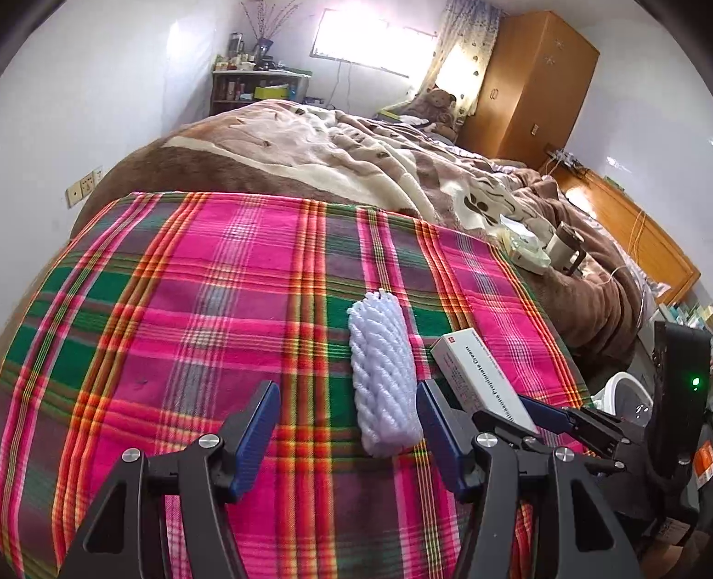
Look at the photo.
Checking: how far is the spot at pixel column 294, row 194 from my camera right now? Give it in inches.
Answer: about 18.0 in
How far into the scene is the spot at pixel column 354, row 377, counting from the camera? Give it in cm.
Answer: about 16.5 cm
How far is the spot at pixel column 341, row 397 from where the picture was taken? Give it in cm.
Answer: about 16.5 cm
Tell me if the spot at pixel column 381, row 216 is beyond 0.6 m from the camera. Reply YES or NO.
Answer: NO
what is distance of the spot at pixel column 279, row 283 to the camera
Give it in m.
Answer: about 0.223 m
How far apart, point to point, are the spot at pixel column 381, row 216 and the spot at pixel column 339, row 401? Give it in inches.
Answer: about 9.4 in
